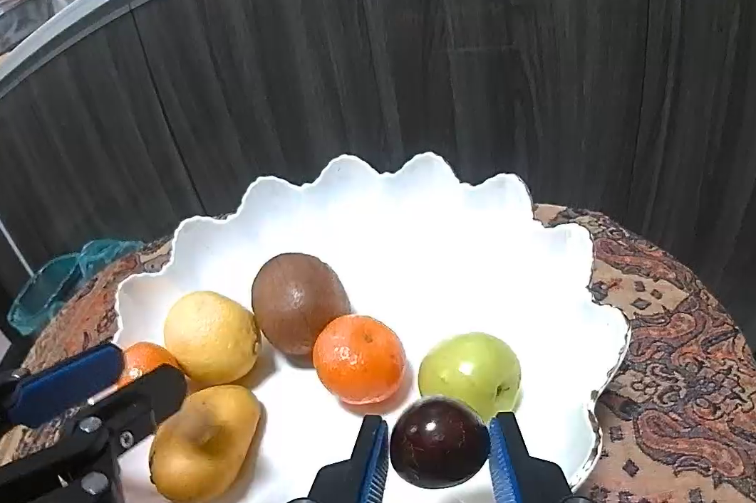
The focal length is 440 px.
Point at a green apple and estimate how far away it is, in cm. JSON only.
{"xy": [472, 368], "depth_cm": 18.9}
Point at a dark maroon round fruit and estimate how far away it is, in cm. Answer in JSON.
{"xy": [439, 442], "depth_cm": 10.8}
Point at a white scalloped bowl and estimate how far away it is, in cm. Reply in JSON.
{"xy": [436, 256], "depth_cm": 28.6}
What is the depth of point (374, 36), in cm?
53.9
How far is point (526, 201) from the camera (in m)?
0.25
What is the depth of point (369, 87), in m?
0.60
